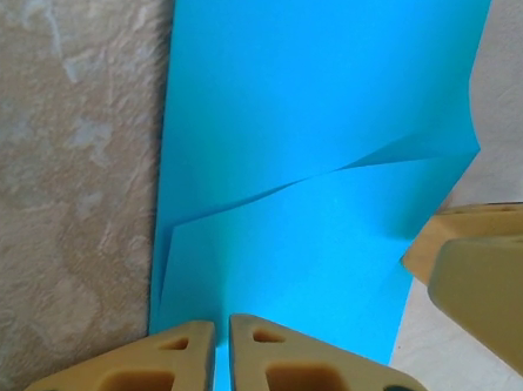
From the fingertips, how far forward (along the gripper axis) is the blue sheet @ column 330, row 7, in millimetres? About 17 millimetres
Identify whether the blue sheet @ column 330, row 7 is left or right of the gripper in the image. Right
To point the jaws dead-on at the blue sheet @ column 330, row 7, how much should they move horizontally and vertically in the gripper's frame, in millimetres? Right 20 millimetres, up 62 millimetres
